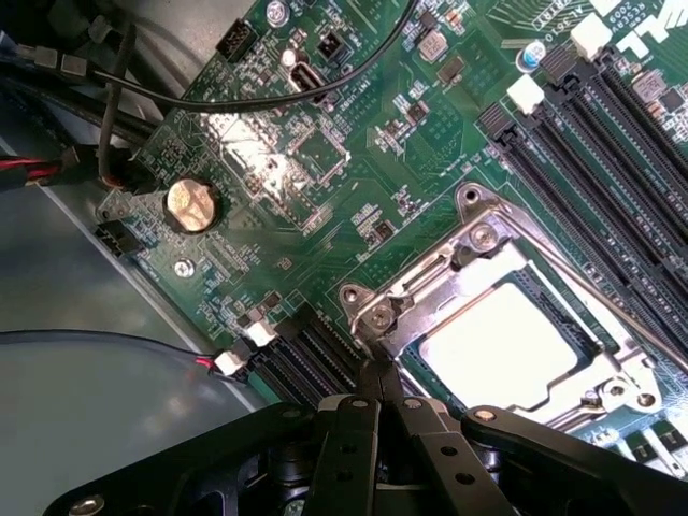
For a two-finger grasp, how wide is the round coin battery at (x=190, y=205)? 0.9 inches wide.
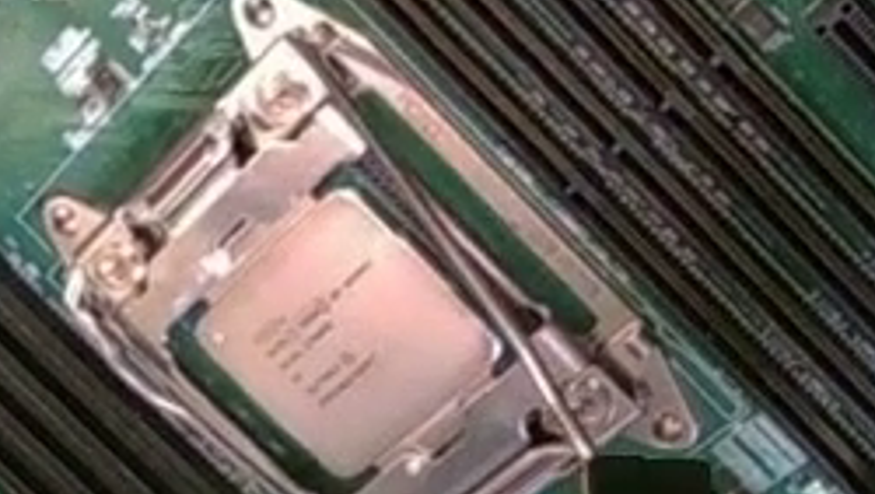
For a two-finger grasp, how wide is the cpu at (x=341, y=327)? 1.6 inches wide.
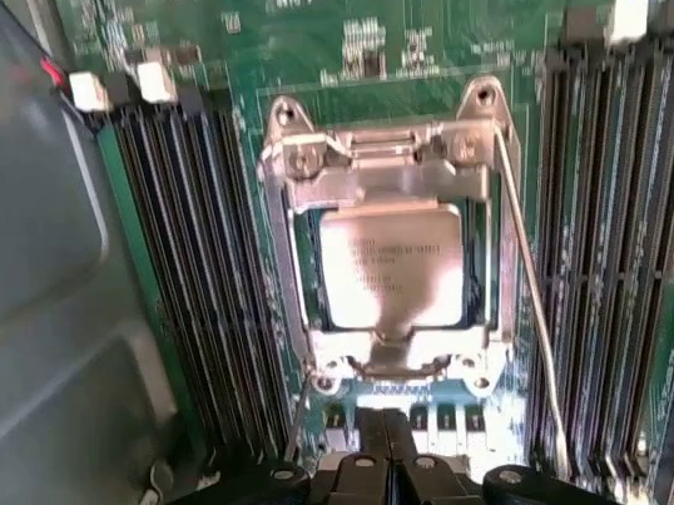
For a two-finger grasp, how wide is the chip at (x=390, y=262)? 1.7 inches wide.
